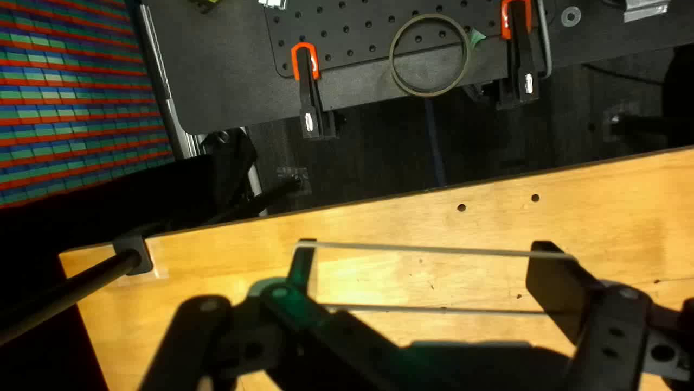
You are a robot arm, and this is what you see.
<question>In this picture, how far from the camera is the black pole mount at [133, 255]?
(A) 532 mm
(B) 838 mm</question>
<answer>A</answer>
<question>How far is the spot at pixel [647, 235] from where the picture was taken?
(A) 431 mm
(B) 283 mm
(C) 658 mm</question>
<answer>A</answer>
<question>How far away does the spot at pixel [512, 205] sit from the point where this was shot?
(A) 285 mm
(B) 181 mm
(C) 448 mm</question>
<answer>C</answer>
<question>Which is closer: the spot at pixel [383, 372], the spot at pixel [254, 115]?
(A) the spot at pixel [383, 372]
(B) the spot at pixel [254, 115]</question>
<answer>A</answer>
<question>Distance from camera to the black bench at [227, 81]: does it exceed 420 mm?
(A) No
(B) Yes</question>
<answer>B</answer>
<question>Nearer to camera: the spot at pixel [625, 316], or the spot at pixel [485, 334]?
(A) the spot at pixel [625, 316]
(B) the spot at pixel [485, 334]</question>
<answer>A</answer>
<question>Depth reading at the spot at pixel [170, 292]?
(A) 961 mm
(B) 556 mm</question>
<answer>B</answer>
